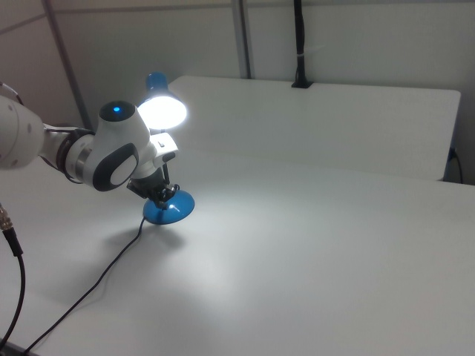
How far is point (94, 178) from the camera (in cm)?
86.2
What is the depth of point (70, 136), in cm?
89.8
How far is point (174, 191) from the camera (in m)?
1.090
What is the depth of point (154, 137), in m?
1.027
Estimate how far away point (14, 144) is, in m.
0.651
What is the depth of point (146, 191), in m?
1.096
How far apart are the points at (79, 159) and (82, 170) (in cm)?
2.2
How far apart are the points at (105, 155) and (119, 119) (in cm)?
7.5
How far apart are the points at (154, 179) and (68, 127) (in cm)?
21.7
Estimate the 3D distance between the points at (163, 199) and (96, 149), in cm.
28.7
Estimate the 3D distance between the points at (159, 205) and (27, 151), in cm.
51.2
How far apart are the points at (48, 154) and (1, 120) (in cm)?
26.6
